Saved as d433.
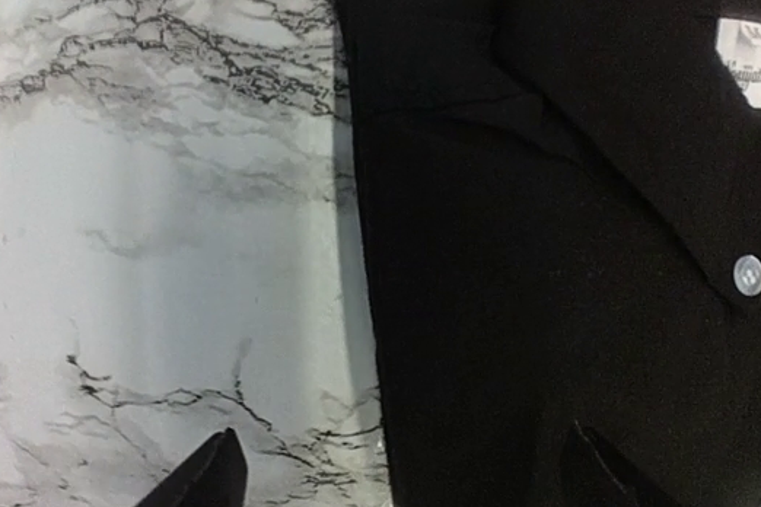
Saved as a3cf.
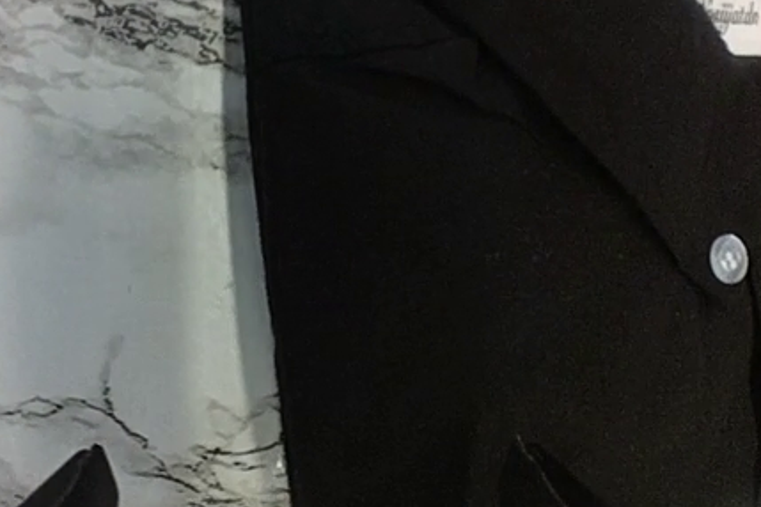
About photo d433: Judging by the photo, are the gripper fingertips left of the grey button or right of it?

Left

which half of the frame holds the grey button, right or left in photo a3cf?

Right

